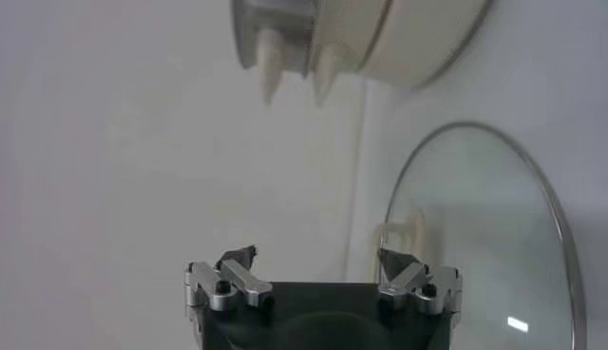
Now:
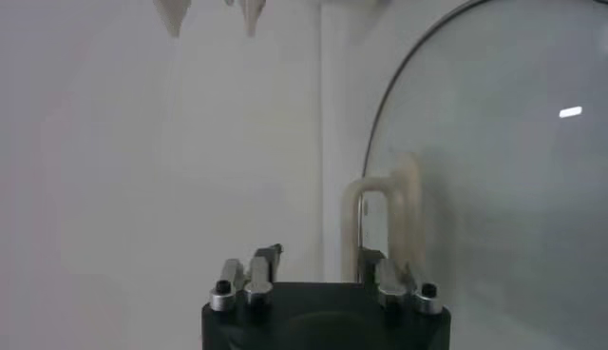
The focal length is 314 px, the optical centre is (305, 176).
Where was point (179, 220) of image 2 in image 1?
[233, 219]
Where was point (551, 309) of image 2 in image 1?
[494, 319]
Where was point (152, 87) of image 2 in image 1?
[225, 110]
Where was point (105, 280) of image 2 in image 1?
[171, 260]
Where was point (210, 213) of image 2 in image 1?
[259, 217]
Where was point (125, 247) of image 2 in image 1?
[189, 236]
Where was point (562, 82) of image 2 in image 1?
[513, 186]
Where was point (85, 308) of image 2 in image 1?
[154, 280]
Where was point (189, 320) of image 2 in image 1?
hidden
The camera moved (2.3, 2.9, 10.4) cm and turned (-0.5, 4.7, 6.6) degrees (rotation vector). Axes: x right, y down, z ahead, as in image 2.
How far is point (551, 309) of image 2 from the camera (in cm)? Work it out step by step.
Same point in image 1: (494, 319)
Lens distortion: small
With the camera's turn undone = (494, 319) rotated by (0.5, -4.7, -6.6) degrees = (474, 289)
Shift in x = 474 - 551 = -77 px
Pixels from centre = 474 - 305 = 169 px
Depth = (focal length * move right - pixels from centre * move ahead) / shift = (314 * 2.3 - 169 * 10.4) / (-77) = (722.2 - 1757.6) / (-77) = -1035.4 / (-77) = 13.4 cm
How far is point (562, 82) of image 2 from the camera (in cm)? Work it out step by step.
Same point in image 1: (513, 186)
Lens distortion: small
With the camera's turn undone = (513, 186) rotated by (0.5, -4.7, -6.6) degrees = (477, 161)
Shift in x = 477 - 562 = -85 px
Pixels from centre = 477 - 305 = 172 px
Depth = (focal length * move right - pixels from centre * move ahead) / shift = (314 * 2.3 - 172 * 10.4) / (-85) = (722.2 - 1788.8) / (-85) = -1066.6 / (-85) = 12.5 cm
